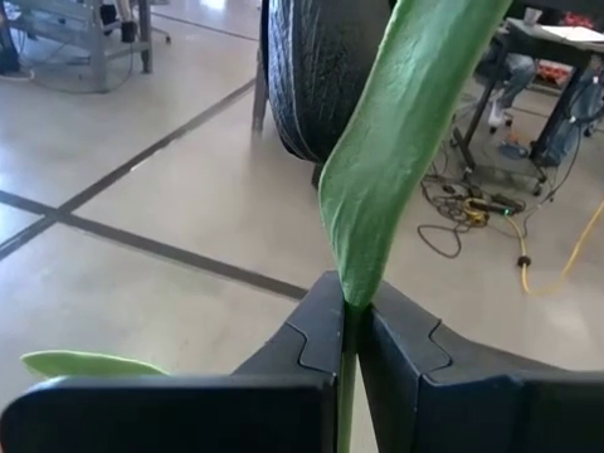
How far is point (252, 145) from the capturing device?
8.665 ft

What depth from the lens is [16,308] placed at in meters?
1.434

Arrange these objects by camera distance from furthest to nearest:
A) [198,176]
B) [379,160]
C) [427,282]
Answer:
1. [198,176]
2. [427,282]
3. [379,160]

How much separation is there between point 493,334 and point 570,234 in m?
1.147

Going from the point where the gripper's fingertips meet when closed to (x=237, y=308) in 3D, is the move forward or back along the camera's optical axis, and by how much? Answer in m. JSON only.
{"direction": "forward", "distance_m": 1.470}

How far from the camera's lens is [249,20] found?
5.067 metres

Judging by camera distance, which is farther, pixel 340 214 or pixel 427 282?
pixel 427 282

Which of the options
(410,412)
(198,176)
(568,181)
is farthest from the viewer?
(568,181)

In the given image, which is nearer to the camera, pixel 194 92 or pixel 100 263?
pixel 100 263

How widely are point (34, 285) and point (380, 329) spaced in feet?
5.797

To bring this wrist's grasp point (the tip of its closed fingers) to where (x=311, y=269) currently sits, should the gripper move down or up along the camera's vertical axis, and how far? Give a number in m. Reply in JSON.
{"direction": "down", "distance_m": 0.173}

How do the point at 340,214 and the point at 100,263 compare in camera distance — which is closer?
the point at 340,214

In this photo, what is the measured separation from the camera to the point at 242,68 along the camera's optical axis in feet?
12.240

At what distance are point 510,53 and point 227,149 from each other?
1.946 meters

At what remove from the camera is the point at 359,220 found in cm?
8.9

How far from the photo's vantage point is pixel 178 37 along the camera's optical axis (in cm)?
412.5

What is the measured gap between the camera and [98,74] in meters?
2.874

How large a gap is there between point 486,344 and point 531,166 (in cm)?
170.7

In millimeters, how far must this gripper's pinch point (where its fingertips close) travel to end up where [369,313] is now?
23

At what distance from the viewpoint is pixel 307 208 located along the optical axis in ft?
7.168

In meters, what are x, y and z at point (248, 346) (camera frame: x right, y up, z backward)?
(-0.186, -0.421, -1.450)

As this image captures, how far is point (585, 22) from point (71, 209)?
2946mm

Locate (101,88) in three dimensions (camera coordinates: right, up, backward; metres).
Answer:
(-1.417, 0.976, -2.924)

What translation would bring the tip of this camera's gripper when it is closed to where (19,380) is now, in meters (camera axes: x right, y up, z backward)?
(-0.853, -0.441, -1.133)

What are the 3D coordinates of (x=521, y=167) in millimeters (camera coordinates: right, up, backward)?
(1517, 404, -2752)

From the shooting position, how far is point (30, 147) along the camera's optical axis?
7.335 feet

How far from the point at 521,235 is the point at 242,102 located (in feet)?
7.122
